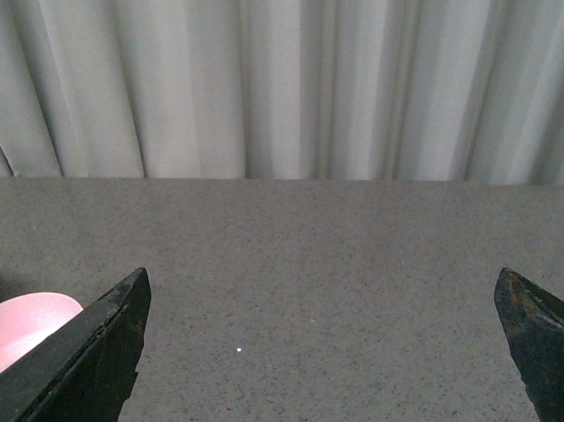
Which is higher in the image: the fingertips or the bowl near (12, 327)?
The fingertips.
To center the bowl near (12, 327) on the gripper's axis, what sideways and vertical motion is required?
276mm left / 263mm down.
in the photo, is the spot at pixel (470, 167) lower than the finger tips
No.
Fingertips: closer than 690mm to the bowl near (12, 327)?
Yes.
